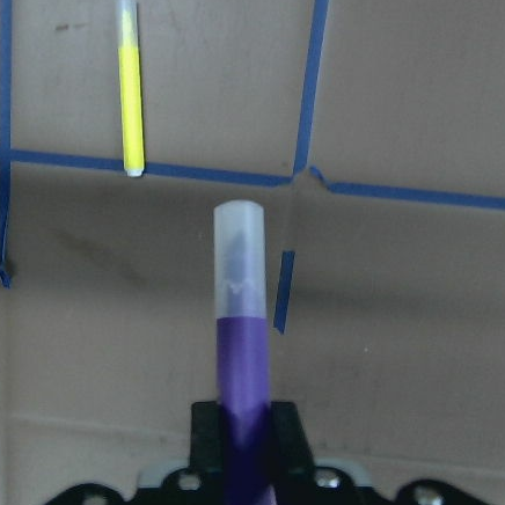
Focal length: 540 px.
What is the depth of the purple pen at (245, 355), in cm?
16.2
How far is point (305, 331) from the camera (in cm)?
45.2
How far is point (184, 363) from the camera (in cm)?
46.5
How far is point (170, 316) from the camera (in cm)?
45.6
